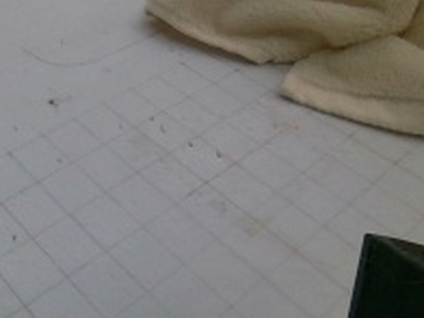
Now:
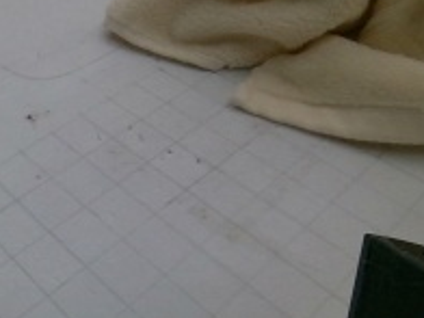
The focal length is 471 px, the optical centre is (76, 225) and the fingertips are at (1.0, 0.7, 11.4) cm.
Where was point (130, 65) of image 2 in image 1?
[154, 58]
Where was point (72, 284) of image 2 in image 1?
[92, 267]
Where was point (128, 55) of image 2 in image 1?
[156, 46]
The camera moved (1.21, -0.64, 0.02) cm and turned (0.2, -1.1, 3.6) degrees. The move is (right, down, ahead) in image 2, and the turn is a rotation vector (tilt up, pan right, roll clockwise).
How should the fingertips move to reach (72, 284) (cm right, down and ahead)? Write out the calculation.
Same point in image 1: (92, 267)
Lens distortion: small
With the camera's turn undone = (92, 267) rotated by (-0.2, 1.1, -3.6) degrees = (104, 267)
Disparity in x = 104 - 72 = 32 px
Pixels from centre = 104 - 76 = 28 px
Depth = (focal length * move right - pixels from centre * move ahead) / disparity = (471 * 1.21 - 28 * 0.02) / 32 = (569.91 - 0.56) / 32 = 569.35 / 32 = 17.8 cm
Right of the camera = (x - centre x) * depth / focal length = (72 - 76) * 17.8 / 471 = -0.2 cm
Down from the camera = (y - centre y) * depth / focal length = (284 - 225) * 17.8 / 471 = 2.2 cm
Offset = (right, down, depth) - fingertips = (-0.2, 2.2, 17.8) - (1.0, 0.7, 11.4) = (-1.2, 1.5, 6.4) cm
Between the fingers? no
